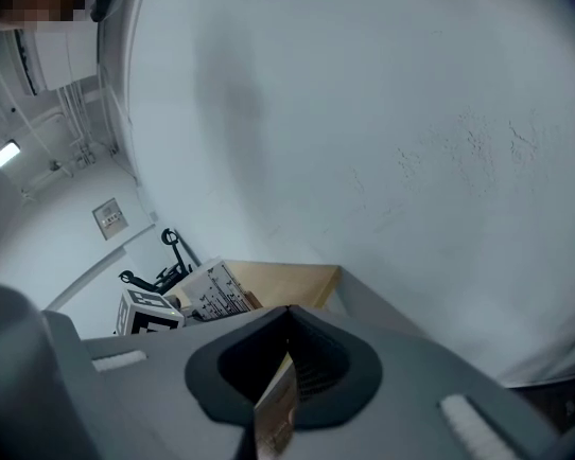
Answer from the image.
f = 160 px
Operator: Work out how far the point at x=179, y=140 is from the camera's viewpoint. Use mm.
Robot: roughly 474 mm
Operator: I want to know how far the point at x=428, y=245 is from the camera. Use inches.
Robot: roughly 7.3 in
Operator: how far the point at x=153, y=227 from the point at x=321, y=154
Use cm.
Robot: roughly 295.3 cm
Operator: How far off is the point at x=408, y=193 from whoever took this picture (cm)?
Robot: roughly 17.3 cm
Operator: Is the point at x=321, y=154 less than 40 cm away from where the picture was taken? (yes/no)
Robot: yes
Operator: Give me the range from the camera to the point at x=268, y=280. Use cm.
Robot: roughly 43.2 cm
